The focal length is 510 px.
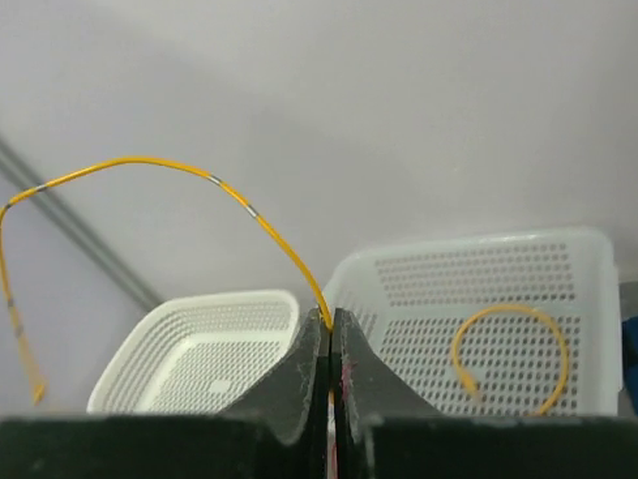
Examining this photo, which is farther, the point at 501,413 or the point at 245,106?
the point at 245,106

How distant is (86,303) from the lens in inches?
33.70

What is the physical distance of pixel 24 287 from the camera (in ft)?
2.535

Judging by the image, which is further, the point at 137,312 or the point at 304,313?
the point at 137,312

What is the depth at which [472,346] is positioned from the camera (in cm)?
62.7

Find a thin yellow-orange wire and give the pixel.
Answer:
(135, 161)

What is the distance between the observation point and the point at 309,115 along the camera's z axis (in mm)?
594

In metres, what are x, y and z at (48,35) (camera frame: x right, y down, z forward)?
(-0.321, -0.242, 0.621)

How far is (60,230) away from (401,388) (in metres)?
0.865

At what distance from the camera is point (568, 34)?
1.497 feet

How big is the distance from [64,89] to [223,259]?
1.064 feet

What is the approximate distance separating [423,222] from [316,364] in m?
0.574

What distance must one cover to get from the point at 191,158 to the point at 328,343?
0.622 meters

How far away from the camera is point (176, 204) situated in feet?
2.510

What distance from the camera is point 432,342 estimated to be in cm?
66.3

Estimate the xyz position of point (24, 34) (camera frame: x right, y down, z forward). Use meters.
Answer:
(-0.355, -0.247, 0.629)

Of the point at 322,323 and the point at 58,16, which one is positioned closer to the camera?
the point at 322,323

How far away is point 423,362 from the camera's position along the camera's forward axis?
25.49 inches
